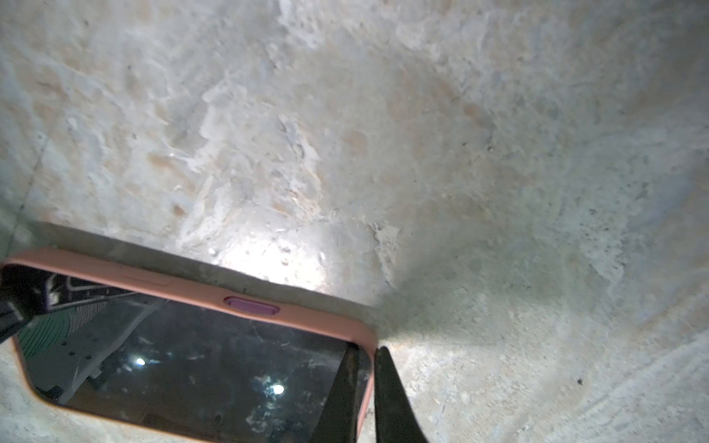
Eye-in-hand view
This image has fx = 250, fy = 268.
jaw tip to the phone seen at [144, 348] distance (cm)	9.2
